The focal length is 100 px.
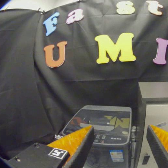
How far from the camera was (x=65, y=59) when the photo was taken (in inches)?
43.02

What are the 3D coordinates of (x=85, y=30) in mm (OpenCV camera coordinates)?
(-33, -624, 948)

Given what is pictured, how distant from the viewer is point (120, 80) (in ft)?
3.028

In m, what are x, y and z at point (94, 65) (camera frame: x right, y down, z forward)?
(0.093, -0.205, 0.986)

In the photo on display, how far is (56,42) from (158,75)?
1.161 metres

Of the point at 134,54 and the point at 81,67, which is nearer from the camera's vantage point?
the point at 134,54

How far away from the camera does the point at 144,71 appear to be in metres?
0.827

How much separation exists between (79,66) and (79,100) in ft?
1.344

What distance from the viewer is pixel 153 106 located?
0.952 ft

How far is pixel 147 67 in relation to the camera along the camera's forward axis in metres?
0.807

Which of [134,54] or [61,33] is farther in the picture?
[61,33]

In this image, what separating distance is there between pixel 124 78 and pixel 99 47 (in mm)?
414

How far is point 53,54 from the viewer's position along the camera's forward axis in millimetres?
1134

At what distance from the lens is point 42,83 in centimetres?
124.7

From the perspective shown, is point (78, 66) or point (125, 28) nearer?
point (125, 28)

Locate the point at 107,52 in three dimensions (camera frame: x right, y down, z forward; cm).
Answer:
(19.9, -33.8, 91.3)

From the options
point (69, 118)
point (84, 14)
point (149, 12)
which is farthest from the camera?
point (69, 118)

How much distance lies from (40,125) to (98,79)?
1.025 m

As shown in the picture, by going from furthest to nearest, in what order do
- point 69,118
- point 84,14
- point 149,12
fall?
1. point 69,118
2. point 84,14
3. point 149,12

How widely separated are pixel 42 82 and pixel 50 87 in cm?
14.6

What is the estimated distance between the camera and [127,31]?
803mm

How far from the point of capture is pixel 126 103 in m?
0.958

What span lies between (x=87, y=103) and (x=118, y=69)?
0.518m
